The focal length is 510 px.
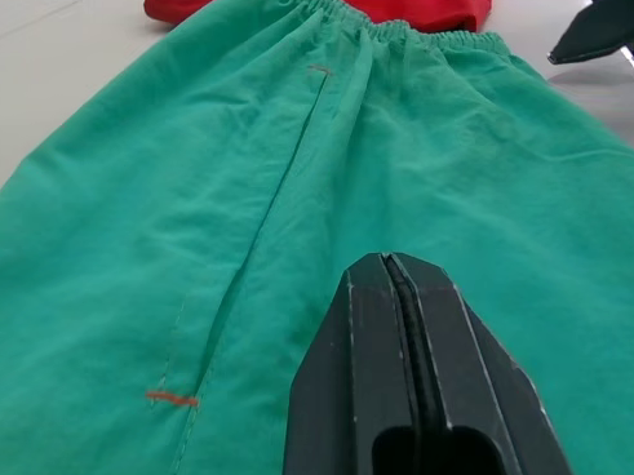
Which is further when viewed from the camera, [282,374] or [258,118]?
[258,118]

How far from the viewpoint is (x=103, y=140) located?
15.6 centimetres

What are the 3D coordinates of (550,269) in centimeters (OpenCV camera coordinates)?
(5.4, 0.7, 11.5)

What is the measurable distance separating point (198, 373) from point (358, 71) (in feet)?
0.437

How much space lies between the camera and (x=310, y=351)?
0.066m

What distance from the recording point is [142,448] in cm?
8.2

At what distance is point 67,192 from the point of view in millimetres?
136

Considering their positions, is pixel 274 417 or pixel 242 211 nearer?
pixel 274 417

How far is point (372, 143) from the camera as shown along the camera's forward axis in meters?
0.158

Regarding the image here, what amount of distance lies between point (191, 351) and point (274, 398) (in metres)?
0.019

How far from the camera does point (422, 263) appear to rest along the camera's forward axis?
83mm

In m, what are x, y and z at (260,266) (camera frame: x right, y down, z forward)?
(-0.012, 0.006, 0.110)

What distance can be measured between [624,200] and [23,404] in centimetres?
14.3

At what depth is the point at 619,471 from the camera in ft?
0.266

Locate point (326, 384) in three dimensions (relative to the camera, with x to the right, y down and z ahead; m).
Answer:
(0.001, 0.017, 0.060)

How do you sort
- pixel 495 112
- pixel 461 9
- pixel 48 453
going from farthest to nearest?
pixel 461 9
pixel 495 112
pixel 48 453

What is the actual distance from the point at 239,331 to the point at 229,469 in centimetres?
2.5

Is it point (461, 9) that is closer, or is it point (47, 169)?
point (47, 169)

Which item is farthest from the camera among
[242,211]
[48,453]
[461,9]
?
[461,9]

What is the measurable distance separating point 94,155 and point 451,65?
0.139 m

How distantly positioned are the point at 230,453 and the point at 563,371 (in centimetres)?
6.2

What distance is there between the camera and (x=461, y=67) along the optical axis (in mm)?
201

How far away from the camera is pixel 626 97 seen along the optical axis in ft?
0.822
